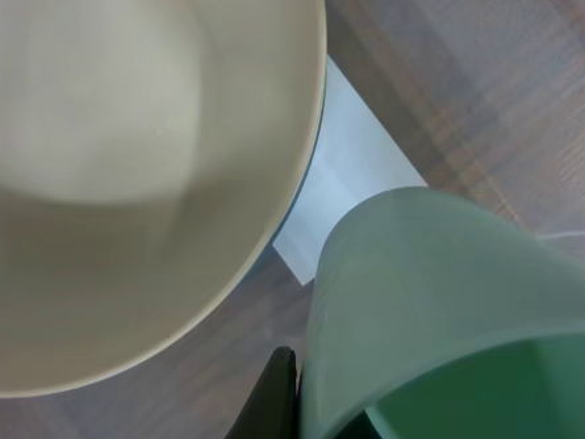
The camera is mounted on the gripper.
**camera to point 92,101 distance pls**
179 millimetres.

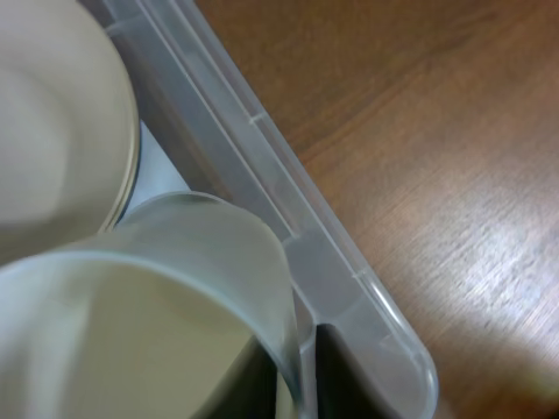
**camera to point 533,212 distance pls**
332 millimetres.

